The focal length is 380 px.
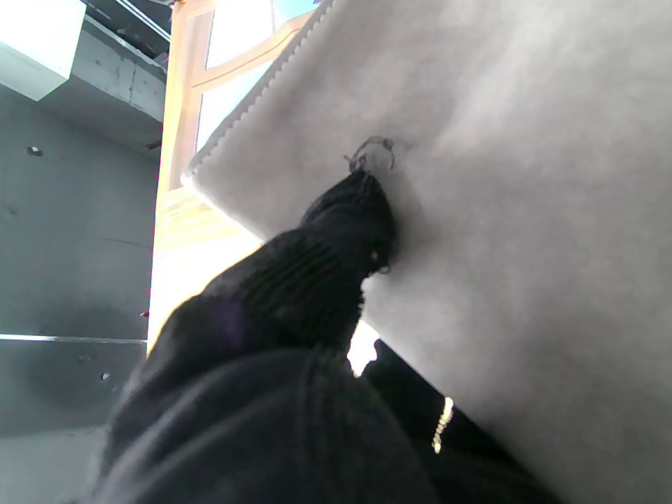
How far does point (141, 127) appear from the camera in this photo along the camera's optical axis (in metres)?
2.587

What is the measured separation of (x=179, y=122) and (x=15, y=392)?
1.707 meters

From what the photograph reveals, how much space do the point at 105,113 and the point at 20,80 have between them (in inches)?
22.57

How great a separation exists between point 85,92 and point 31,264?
40.10 inches

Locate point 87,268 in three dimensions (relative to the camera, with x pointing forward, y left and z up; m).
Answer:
(2.201, 1.364, -0.091)

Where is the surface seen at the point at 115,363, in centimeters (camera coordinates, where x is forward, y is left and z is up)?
(219.5, 121.6, -62.0)

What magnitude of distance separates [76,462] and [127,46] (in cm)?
246.7

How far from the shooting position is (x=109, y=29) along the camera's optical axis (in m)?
2.529

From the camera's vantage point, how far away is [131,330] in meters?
2.303

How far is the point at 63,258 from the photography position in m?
2.118

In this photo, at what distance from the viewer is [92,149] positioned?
7.939ft

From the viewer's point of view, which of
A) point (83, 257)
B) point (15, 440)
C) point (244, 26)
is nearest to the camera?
point (244, 26)

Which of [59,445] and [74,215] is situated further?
[74,215]

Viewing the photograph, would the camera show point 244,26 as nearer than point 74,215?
Yes

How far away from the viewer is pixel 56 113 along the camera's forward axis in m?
2.304

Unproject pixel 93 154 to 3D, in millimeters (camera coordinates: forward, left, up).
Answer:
(2411, 1459, 589)

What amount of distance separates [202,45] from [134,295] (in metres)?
1.849

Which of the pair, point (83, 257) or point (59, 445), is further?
point (83, 257)

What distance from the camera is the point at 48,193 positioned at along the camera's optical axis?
214.7 cm

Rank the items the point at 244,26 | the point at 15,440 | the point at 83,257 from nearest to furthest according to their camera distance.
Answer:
the point at 244,26 → the point at 15,440 → the point at 83,257

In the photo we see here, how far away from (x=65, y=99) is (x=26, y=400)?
1609mm

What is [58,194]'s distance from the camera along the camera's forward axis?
2186 millimetres

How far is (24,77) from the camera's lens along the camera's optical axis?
1.840 m
